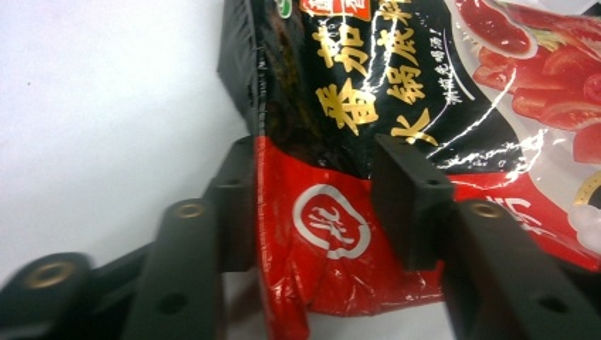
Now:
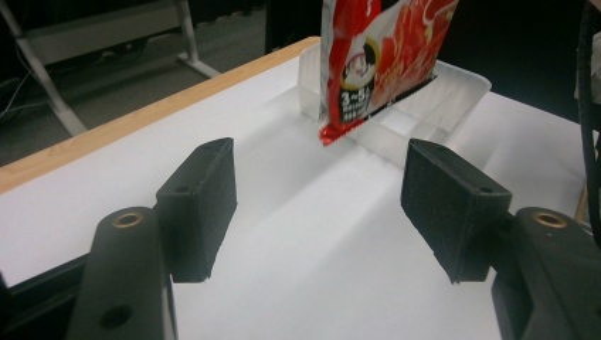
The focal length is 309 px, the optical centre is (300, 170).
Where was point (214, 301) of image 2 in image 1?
[133, 163]
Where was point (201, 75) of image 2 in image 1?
out of view
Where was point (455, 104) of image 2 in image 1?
out of view
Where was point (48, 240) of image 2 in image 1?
out of view
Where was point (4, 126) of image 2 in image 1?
out of view
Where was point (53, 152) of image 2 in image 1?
out of view
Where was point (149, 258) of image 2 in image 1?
on the gripper
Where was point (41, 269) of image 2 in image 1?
out of view
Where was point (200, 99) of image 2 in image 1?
out of view
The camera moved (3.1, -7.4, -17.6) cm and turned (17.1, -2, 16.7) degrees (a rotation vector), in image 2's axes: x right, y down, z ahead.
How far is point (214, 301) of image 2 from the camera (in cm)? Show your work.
Match in image 1: (133, 163)
Lens distortion: small
Corrected for the turn = (133, 163) rotated by (-17.1, 2, -16.7) degrees = (156, 306)
Parallax in x = 156 − 214 = -58 px
Pixels from centre = 156 − 300 = -144 px
Depth = (focal length × move right − pixels from centre × move ahead) / parallax = (309 × 3.1 − (-144) × (-17.6)) / (-58) = (957.9 − 2534.4) / (-58) = -1576.5 / (-58) = 27.2 cm
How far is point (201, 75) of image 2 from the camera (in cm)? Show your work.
Match in image 1: out of view, so can't triangulate
Estimated depth ≈ 180.6 cm
